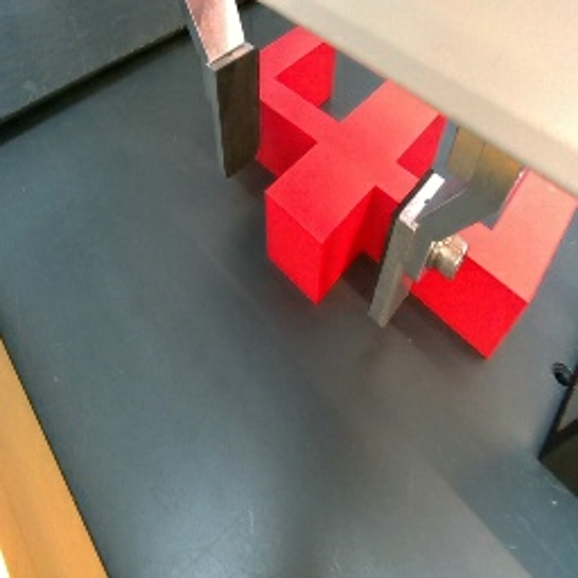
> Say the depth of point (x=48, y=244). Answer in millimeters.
168 mm
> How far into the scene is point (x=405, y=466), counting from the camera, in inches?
4.8 in
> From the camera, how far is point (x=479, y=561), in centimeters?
10.9 cm
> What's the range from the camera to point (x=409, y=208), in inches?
4.3 in
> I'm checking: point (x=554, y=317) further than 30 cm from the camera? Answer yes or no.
no
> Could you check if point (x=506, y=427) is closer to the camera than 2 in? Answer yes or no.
no
